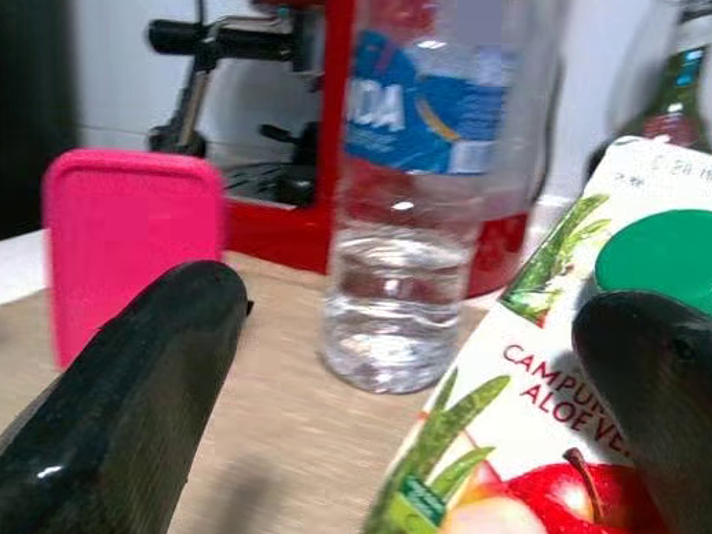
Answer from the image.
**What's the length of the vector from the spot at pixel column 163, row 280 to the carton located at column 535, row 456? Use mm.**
Roughly 79 mm in a straight line.

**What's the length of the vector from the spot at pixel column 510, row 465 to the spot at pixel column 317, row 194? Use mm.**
Roughly 276 mm in a straight line.

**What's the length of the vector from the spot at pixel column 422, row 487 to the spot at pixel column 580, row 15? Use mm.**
Roughly 451 mm in a straight line.

